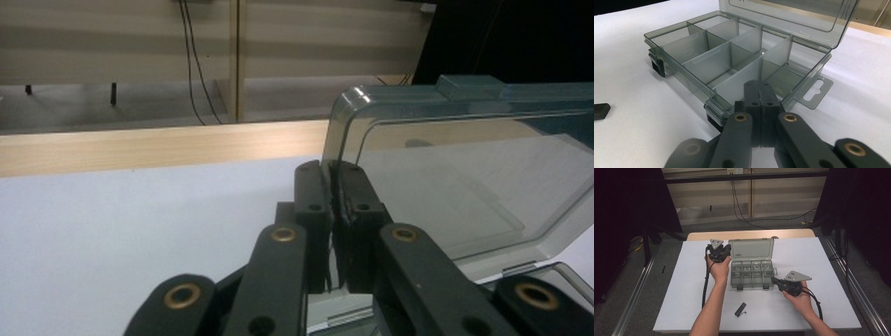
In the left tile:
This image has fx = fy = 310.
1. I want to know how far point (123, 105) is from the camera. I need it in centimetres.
153.9
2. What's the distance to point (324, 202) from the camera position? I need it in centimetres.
8.5
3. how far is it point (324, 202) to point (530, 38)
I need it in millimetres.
1377
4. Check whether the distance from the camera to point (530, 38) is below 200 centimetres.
yes
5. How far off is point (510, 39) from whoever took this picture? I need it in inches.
44.3
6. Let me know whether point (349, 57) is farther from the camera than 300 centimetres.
no
